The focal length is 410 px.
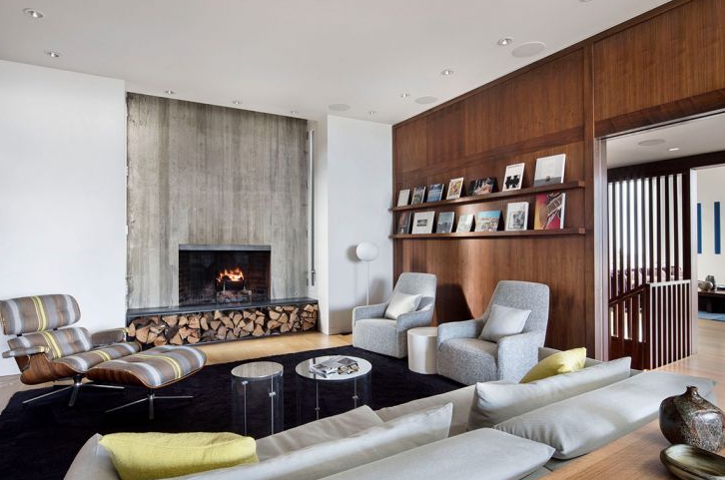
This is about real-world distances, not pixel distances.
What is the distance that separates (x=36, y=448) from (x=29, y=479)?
41 cm

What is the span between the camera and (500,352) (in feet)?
10.5

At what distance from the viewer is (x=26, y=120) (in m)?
4.10

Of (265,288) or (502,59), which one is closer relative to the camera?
(502,59)

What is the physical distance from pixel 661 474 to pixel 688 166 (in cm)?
659

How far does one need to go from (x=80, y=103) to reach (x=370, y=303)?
4.19 meters

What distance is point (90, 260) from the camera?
4318 mm

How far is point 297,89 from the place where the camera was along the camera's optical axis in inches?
188

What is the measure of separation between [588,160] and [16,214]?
5.32 metres

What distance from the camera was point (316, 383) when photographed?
2.78 m

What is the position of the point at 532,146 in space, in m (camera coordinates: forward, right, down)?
(4.12, 1.70, -0.93)

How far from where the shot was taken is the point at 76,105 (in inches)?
170

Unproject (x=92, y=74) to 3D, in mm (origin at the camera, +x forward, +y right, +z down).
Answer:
(4367, -2806, -1721)

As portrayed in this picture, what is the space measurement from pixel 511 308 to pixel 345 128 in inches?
135

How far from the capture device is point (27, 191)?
408cm

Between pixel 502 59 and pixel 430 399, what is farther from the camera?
pixel 502 59

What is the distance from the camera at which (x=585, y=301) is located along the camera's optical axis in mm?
3579

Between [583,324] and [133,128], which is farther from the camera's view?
[133,128]

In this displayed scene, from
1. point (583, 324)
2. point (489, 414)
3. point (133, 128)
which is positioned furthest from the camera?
point (133, 128)

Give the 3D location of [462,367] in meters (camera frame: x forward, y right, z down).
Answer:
(3.49, 0.85, 1.08)

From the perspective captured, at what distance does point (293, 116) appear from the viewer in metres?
5.79

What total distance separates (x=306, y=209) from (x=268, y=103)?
65.4 inches

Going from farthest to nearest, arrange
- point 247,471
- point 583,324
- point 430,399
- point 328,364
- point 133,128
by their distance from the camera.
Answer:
point 133,128 > point 583,324 > point 328,364 > point 430,399 > point 247,471
